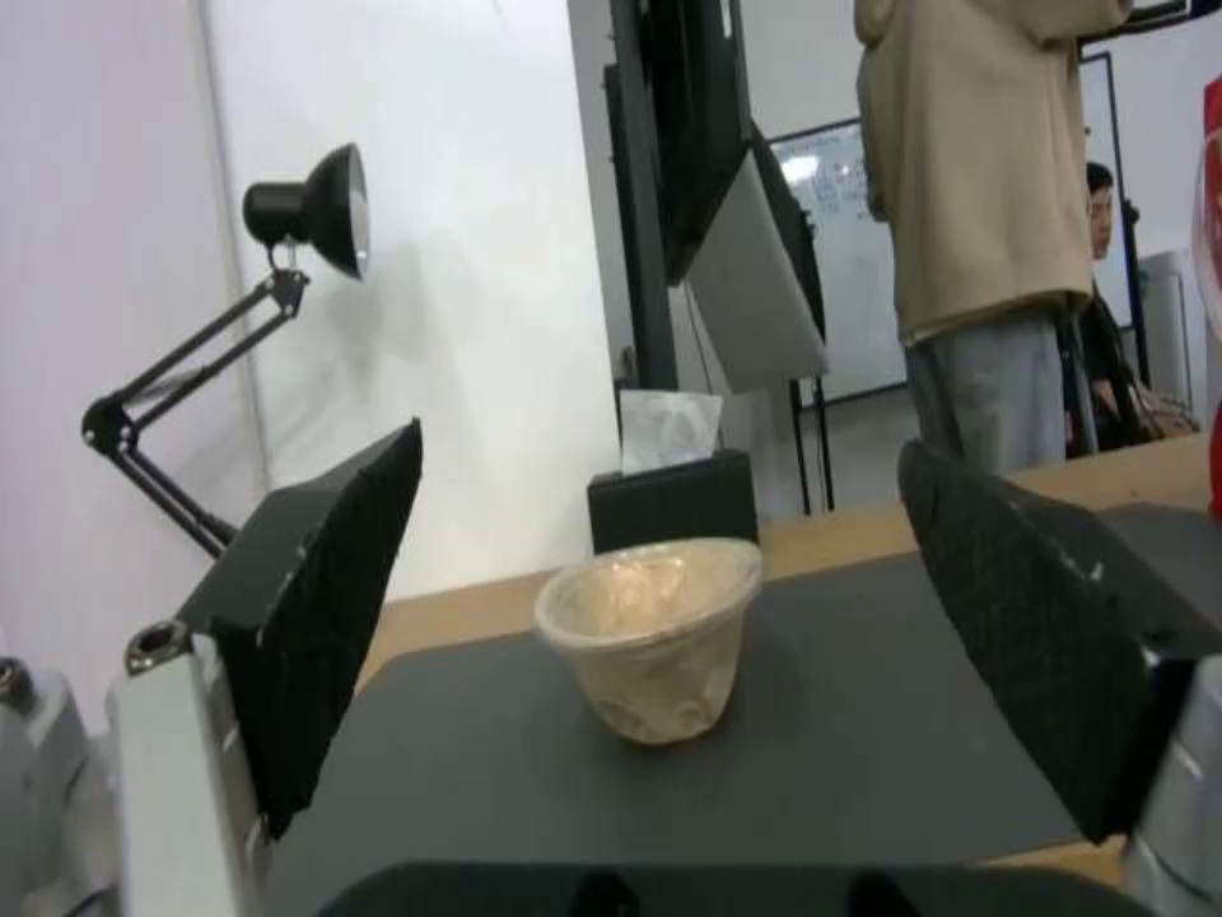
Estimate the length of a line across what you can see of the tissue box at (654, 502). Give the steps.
Actual span ≈ 19.4 cm
Edge pixels: (590, 507), (752, 495)
Span in pixels = √((752 - 590)² + (507 - 495)²) = 162 px
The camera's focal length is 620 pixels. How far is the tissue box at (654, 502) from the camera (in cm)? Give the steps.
Depth = focal length · actual span / span in pixels = 620 · 19.4 / 162 = 74.2 cm
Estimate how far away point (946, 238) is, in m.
1.235
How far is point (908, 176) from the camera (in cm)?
130.1
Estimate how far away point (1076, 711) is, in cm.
8.5
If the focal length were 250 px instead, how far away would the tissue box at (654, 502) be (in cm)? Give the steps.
Depth = focal length · actual span / span in pixels = 250 · 19.4 / 162 = 29.9 cm
